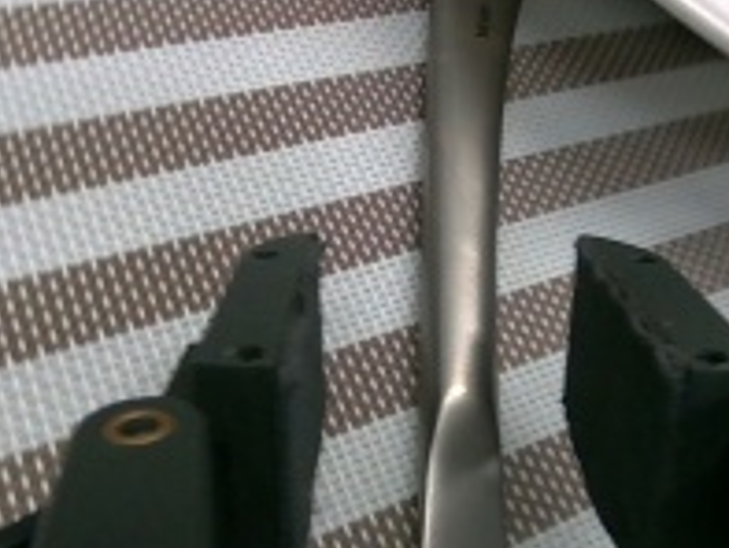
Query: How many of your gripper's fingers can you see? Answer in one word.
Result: Two
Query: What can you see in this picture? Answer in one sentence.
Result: A silver metal utensil that looks like a knife lies on a brown and white striped woven surface, with parts of my black gripper in the foreground and the edge of a shiny pale object at the top right.
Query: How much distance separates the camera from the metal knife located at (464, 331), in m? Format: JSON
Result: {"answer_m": 0.106}
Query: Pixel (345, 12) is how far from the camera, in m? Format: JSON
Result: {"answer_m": 0.143}
